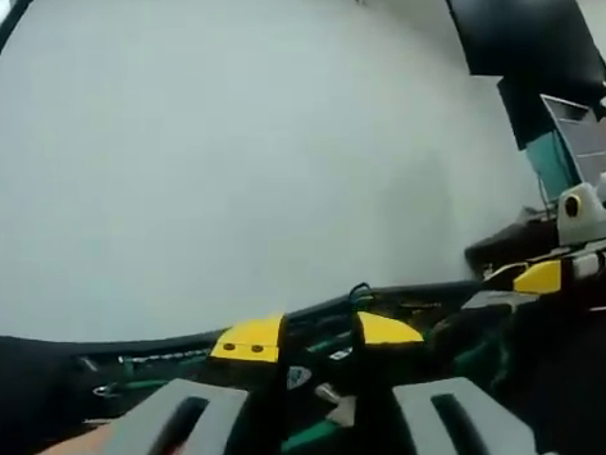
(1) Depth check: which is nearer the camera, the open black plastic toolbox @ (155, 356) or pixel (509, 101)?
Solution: Should be the open black plastic toolbox @ (155, 356).
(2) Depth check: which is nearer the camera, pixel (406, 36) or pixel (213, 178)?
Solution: Should be pixel (213, 178).
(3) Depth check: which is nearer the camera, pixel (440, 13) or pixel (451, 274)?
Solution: Should be pixel (451, 274).
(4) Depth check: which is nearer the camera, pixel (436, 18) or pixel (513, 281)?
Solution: Should be pixel (513, 281).
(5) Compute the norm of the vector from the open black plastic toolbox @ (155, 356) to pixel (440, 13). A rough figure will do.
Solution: Around 264 cm, point to point.
